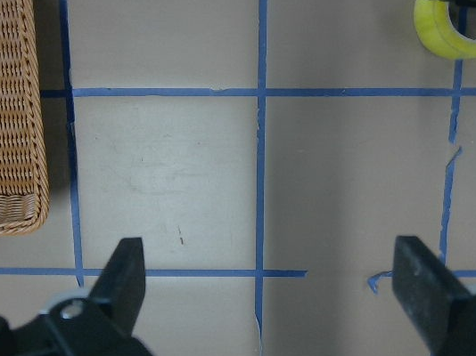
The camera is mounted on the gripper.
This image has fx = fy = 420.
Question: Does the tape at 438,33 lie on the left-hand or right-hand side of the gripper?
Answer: Right, I think.

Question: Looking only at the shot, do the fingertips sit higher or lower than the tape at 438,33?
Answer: The fingertips are lower in the shot.

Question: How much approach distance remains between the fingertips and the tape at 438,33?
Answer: Still 0.327m.

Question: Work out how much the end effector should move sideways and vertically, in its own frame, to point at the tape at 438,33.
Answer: Go 0.199m to the right and 0.097m up.

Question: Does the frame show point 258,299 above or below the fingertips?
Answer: In the frame, point 258,299 is below the fingertips.

